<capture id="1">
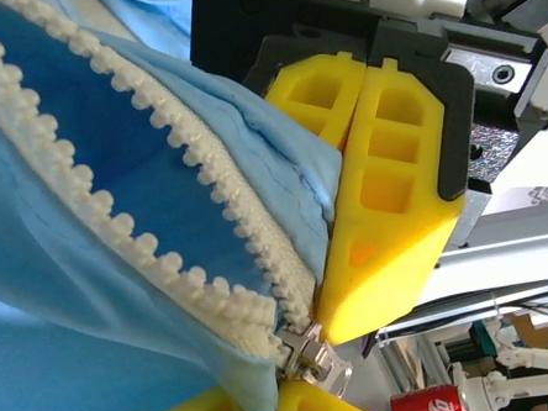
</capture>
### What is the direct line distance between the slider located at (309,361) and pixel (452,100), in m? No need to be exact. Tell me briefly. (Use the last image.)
Best guess: 0.07 m.

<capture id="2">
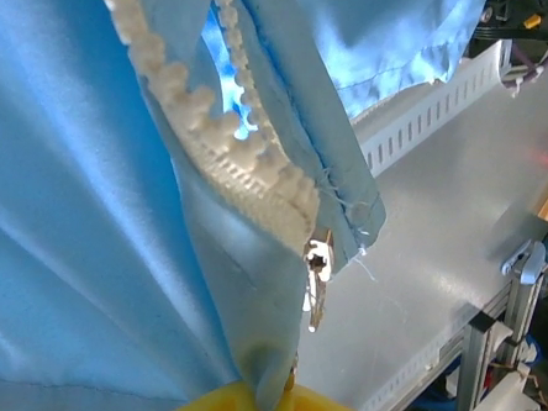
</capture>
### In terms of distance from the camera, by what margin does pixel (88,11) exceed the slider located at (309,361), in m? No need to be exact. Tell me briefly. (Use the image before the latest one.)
Approximately 0.34 m.

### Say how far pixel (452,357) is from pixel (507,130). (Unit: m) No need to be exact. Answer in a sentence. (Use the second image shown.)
It's about 0.38 m.

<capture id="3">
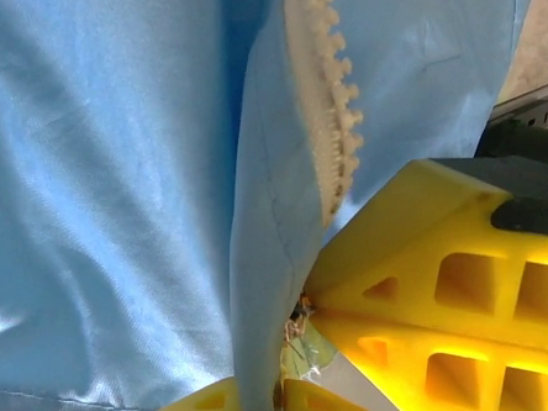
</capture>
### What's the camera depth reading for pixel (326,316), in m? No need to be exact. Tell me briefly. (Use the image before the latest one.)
Roughly 0.43 m from the viewpoint.

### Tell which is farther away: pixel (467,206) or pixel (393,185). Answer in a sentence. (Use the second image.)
Pixel (467,206) is deeper.

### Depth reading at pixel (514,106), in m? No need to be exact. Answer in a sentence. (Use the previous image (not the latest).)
The depth is 0.47 m.

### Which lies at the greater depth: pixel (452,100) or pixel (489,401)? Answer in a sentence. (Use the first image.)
My answer is pixel (489,401).

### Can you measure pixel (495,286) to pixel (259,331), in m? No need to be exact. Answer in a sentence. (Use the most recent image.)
That's roughly 0.04 m.

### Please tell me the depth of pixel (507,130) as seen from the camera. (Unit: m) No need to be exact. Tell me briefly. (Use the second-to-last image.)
0.48 m.

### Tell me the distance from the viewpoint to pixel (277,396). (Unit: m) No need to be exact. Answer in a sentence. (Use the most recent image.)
It's about 0.08 m away.

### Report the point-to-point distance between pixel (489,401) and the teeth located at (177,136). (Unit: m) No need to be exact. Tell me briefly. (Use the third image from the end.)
Approximately 1.35 m.

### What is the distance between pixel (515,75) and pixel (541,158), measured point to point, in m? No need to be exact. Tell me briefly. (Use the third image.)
Close to 0.09 m.

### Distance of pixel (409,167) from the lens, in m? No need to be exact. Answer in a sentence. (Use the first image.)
The camera is 0.10 m from pixel (409,167).

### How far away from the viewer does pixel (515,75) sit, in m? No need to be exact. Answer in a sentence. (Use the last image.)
The camera is 0.45 m from pixel (515,75).

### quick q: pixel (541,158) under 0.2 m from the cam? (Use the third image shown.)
no

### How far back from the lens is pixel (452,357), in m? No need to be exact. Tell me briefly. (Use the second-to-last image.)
Roughly 0.72 m from the viewpoint.

